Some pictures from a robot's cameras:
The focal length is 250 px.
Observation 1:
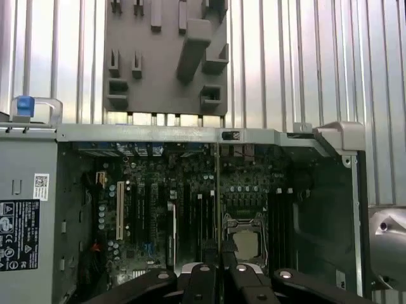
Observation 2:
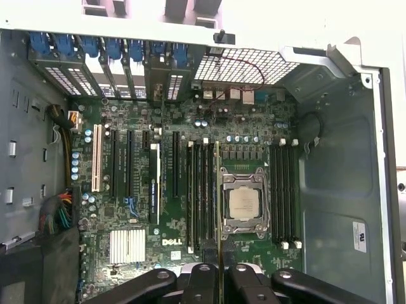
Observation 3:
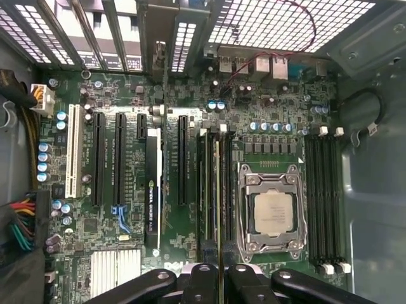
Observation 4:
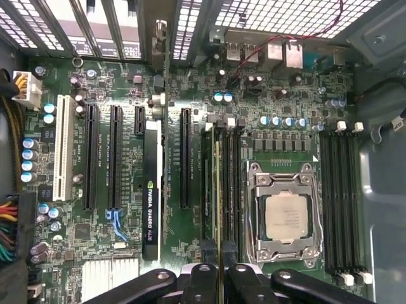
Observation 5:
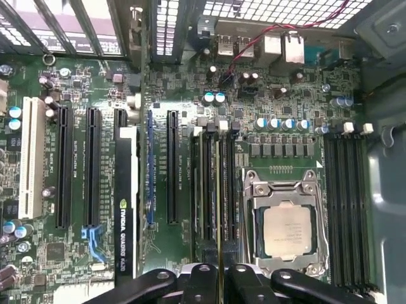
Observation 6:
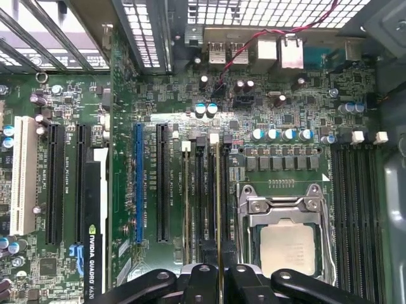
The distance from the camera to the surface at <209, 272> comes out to 0.111 metres.
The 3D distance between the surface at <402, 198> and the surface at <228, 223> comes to 0.144 metres.
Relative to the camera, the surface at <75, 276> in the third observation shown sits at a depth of 0.230 metres.
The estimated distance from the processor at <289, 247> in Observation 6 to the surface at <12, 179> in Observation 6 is 0.218 metres.
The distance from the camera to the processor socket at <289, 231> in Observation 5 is 0.211 metres.
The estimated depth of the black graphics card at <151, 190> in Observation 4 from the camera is 0.156 metres.
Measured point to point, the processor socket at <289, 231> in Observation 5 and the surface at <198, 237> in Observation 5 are 0.077 metres apart.
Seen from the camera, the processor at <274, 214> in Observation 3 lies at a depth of 0.263 metres.
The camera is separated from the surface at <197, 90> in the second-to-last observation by 0.215 metres.
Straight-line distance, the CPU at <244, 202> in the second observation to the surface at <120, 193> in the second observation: 0.170 metres.
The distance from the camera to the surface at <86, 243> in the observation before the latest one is 0.189 metres.
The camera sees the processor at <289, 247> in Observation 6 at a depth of 0.194 metres.
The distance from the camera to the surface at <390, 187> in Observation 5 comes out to 0.221 metres.
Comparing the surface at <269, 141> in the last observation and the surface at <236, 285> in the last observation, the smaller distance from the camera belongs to the surface at <236, 285> in the last observation.
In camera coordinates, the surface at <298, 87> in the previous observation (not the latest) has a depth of 0.232 metres.
